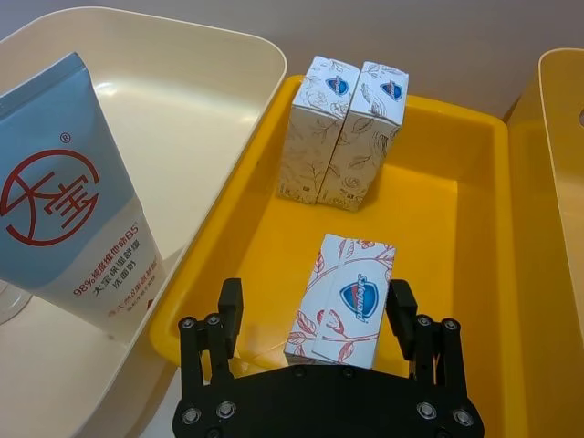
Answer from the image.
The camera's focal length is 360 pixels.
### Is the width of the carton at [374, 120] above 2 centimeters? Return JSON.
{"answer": true}

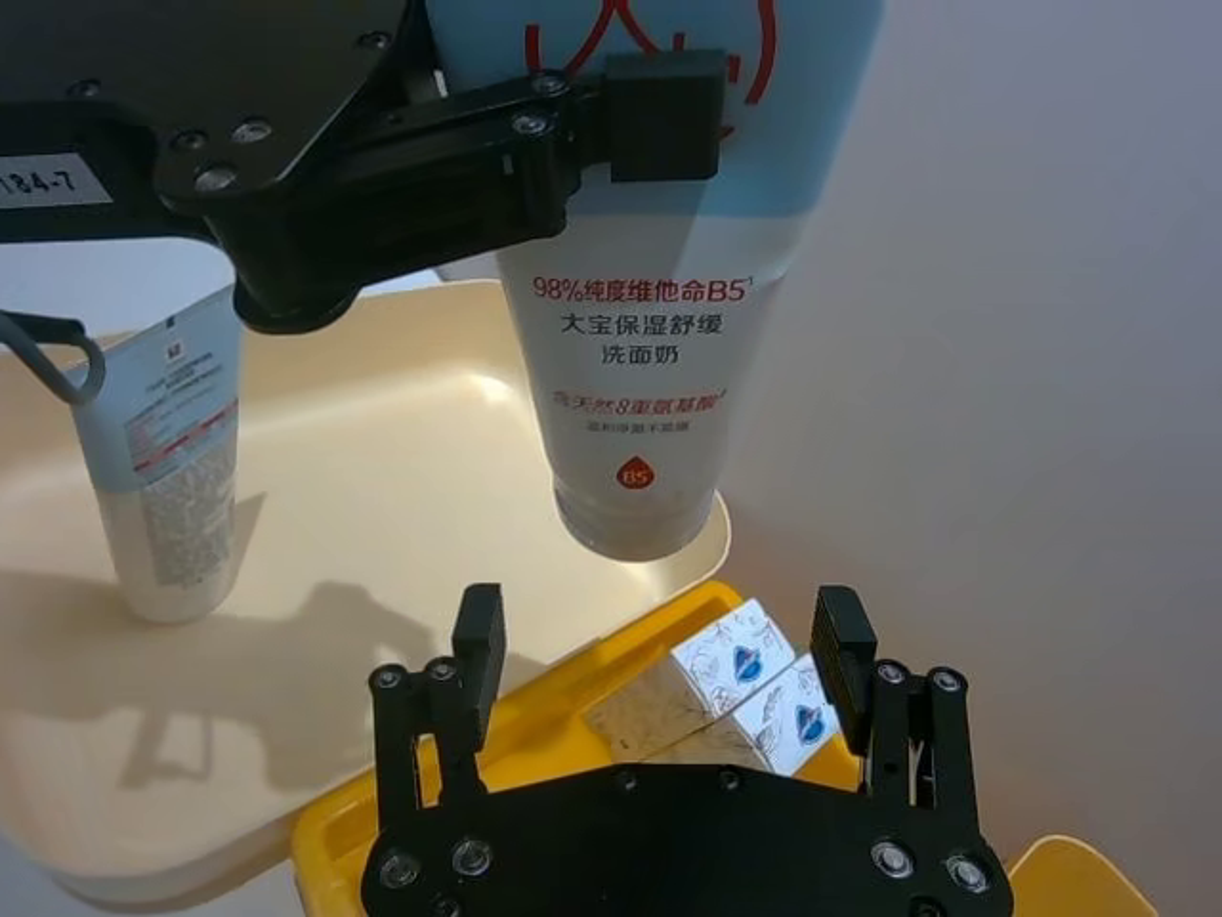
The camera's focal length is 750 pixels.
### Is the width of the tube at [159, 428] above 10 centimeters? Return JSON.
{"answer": false}

